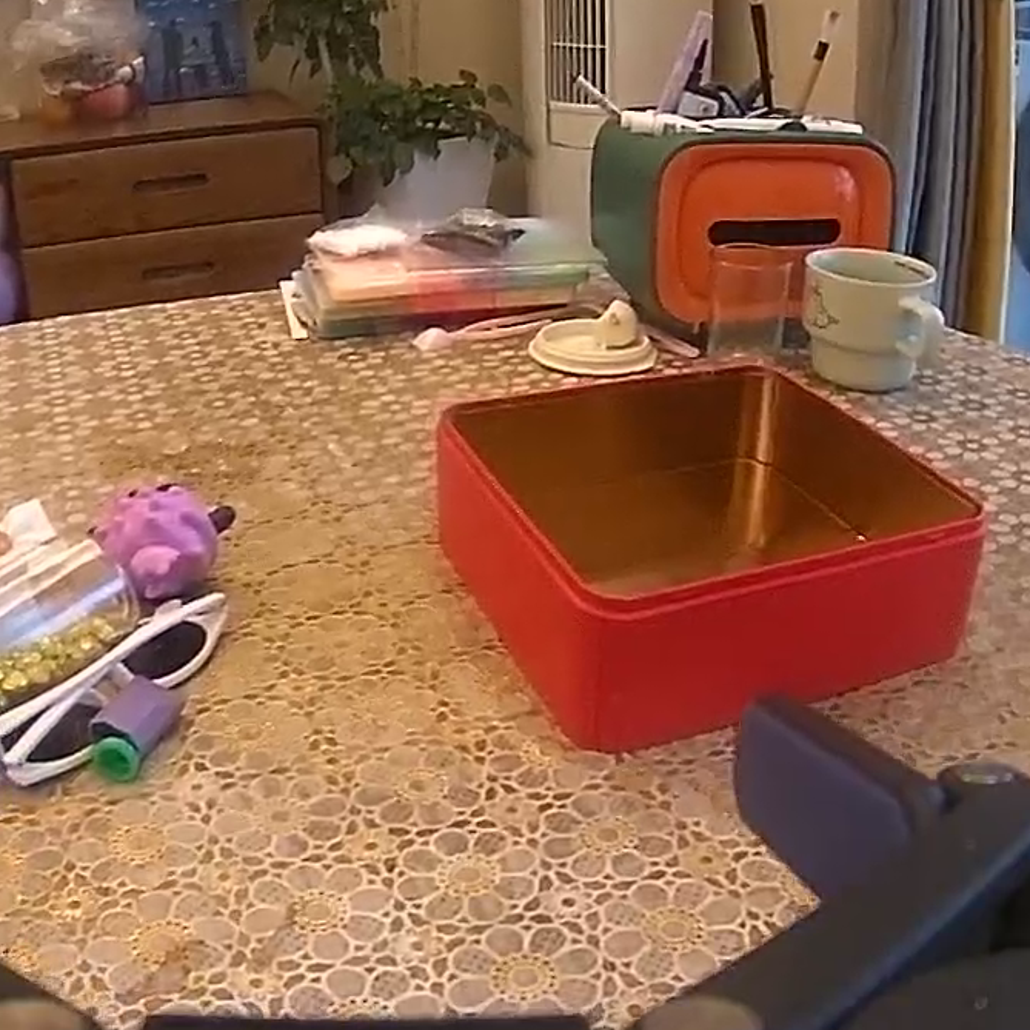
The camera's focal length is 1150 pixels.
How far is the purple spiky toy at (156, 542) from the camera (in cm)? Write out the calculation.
Physical size ≈ 5.3 cm
Edges: (105, 512), (213, 575)
Apparent size = √((213 − 105)² + (575 − 512)²) = 125 px
Distance = focal length × physical size ÷ apparent size = 1150 × 5.3 ÷ 125 = 48.8 cm
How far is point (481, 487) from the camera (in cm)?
45.2
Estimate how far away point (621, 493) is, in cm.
54.8
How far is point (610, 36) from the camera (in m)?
1.802
